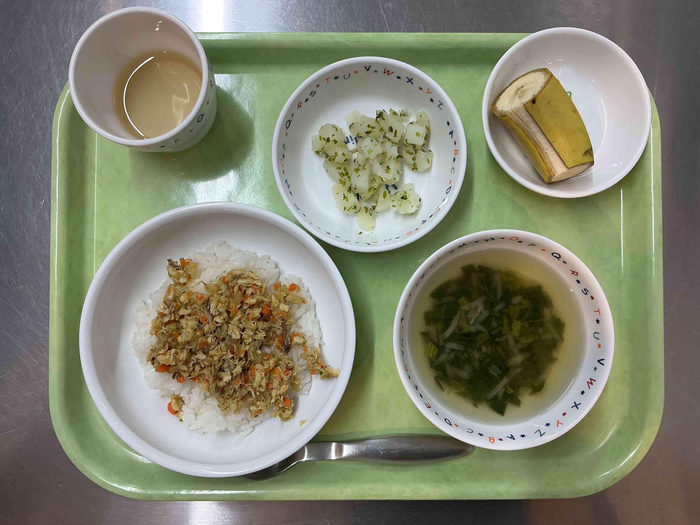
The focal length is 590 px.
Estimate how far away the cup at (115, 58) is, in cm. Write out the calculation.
Edge pixels: (69, 80), (215, 80)
Real span: about 8.5 cm
Span in the image = 215 - 69 = 146 px
Depth = focal length * real span / span in the image = 590 * 8.5 / 146 = 34.3 cm
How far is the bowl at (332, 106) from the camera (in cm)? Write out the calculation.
Edge pixels: (369, 56), (369, 252)
Real span: about 11.8 cm
Span in the image = 252 - 56 = 196 px
Depth = focal length * real span / span in the image = 590 * 11.8 / 196 = 35.5 cm
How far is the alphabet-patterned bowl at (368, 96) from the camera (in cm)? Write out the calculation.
Edge pixels: (272, 154), (467, 154)
Real span: about 11.8 cm
Span in the image = 467 - 272 = 195 px
Depth = focal length * real span / span in the image = 590 * 11.8 / 195 = 35.7 cm
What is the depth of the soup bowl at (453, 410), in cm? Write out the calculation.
Edge pixels: (393, 338), (613, 338)
Real span: about 13.0 cm
Span in the image = 613 - 393 = 220 px
Depth = focal length * real span / span in the image = 590 * 13.0 / 220 = 34.9 cm
